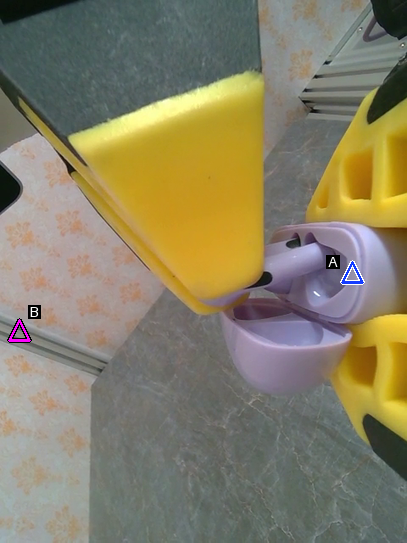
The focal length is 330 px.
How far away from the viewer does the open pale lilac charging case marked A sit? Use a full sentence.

Seen from the camera, the open pale lilac charging case marked A lies at a depth of 6.0 centimeters.

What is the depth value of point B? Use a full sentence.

From the viewpoint of this photo, point B is 69.2 centimeters away.

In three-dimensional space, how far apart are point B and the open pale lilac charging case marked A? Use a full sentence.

The distance from point B to the open pale lilac charging case marked A is 76.4 centimeters.

